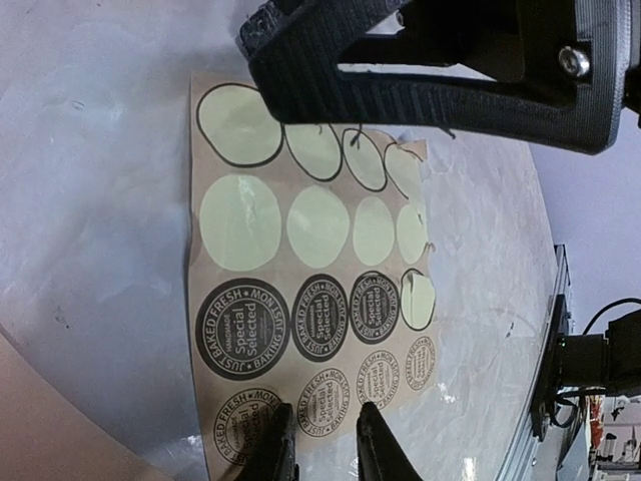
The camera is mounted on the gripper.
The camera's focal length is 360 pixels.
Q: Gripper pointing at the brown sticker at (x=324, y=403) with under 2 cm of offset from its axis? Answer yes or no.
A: Yes.
